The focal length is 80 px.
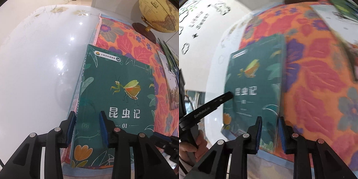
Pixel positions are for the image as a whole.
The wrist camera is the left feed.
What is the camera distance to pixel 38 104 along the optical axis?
0.131 meters

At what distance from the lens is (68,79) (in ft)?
0.494

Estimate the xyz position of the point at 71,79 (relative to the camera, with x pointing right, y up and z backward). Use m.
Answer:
(-0.032, 0.019, -0.151)

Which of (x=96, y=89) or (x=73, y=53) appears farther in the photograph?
(x=73, y=53)

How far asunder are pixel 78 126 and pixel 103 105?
1.90 inches

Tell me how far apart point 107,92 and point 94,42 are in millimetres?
120

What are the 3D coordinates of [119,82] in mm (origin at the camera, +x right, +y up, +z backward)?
(52, 11, -141)

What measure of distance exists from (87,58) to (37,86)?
106 millimetres

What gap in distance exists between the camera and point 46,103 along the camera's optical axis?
5.26 inches

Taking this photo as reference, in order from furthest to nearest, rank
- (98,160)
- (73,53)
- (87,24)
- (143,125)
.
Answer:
(87,24), (73,53), (143,125), (98,160)

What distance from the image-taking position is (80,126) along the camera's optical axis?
11.0cm

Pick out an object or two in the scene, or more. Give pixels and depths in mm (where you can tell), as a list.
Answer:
- green book [116, 88]: 137 mm
- glossy white table [25, 69]: 144 mm
- globe [159, 15]
- orange floral cloth [127, 41]: 194 mm

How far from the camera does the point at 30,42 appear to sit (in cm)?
16.6

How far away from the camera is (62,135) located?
0.072 meters

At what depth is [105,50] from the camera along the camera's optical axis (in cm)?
15.7

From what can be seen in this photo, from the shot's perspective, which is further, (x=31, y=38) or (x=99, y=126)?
(x=31, y=38)

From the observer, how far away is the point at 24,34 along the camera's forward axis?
0.174m

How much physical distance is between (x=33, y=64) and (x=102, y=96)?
0.158 m
